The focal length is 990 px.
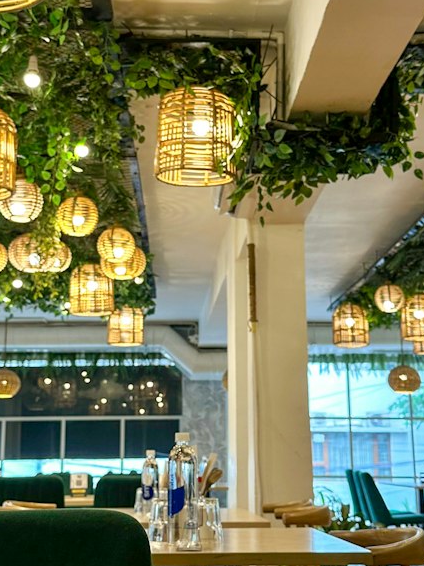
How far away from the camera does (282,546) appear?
268 centimetres

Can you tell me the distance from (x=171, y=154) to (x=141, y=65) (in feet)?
2.89

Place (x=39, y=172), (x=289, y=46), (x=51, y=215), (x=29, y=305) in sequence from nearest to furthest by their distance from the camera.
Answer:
(x=289, y=46) < (x=39, y=172) < (x=51, y=215) < (x=29, y=305)

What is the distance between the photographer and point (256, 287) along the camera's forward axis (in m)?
6.07

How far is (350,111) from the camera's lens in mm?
4836

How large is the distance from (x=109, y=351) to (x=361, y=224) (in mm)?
7495

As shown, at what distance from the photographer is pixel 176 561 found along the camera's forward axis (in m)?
2.44

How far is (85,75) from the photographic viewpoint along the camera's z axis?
500 cm

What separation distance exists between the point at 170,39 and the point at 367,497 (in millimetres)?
7284

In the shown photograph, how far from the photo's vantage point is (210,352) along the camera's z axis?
15290 mm

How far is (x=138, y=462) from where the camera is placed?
16.1m

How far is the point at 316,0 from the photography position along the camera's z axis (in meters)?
3.95

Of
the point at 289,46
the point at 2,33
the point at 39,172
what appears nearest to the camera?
the point at 2,33

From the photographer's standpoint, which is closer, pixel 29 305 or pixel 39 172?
pixel 39 172

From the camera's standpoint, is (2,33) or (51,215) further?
(51,215)

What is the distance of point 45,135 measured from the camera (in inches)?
219

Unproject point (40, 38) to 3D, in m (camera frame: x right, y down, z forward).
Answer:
(-0.79, -1.13, 4.52)

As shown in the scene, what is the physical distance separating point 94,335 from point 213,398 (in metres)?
2.33

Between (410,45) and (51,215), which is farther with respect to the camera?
(51,215)

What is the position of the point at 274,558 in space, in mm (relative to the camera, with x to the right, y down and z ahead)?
(153, 674, 2447)

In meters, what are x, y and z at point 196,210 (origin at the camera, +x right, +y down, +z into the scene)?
(-0.13, -0.62, 8.41)

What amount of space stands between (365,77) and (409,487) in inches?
476

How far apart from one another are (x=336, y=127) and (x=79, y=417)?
11677 mm
